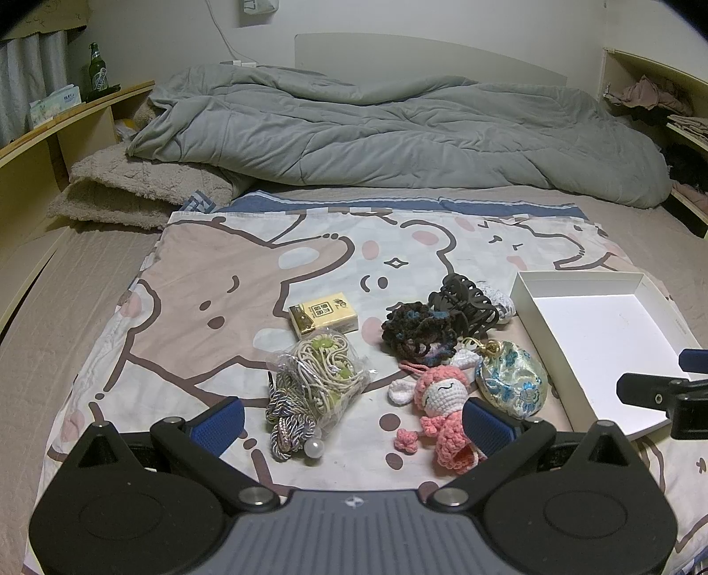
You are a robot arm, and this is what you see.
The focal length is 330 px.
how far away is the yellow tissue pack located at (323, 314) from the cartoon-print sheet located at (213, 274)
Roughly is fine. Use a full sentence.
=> Measured in 3D, the distance from the cartoon-print sheet located at (213, 274) to the yellow tissue pack located at (323, 314) is 22 centimetres.
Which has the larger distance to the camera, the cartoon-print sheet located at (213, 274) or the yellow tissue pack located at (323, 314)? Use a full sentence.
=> As for the cartoon-print sheet located at (213, 274) and the yellow tissue pack located at (323, 314), the farther away is the cartoon-print sheet.
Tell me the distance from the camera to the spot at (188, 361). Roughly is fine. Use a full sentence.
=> The estimated depth of the spot at (188, 361) from the camera is 37 centimetres.
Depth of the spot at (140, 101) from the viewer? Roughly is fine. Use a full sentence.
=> The spot at (140, 101) sits 80 centimetres from the camera.
